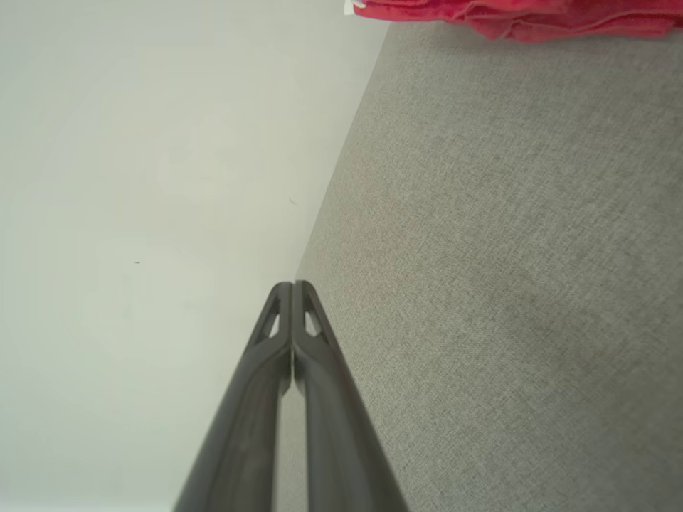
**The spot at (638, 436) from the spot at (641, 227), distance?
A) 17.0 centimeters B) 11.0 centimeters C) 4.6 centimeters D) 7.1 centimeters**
D) 7.1 centimeters

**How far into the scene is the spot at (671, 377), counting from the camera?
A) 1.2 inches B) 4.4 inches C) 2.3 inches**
B) 4.4 inches

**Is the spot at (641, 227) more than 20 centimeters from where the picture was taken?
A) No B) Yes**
A) No

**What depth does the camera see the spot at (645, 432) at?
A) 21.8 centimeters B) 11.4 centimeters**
B) 11.4 centimeters

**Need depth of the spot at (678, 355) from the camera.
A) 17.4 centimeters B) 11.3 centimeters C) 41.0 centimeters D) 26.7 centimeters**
B) 11.3 centimeters

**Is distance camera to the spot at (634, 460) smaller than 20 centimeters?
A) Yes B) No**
A) Yes

